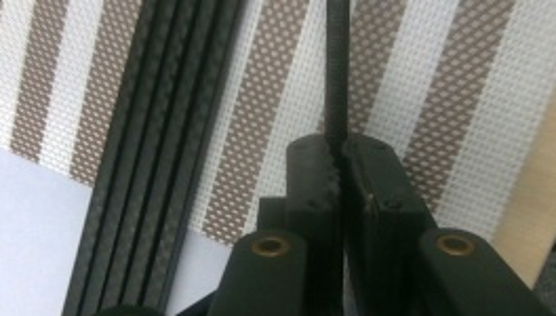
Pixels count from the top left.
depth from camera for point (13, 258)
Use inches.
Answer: 6.0in.
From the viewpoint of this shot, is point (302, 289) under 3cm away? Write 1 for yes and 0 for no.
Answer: 0
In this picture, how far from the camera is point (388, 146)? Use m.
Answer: 0.111m.
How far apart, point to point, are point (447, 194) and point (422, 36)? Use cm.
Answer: 3.9cm.
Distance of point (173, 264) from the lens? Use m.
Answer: 0.135m.
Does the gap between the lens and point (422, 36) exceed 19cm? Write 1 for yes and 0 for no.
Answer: 0
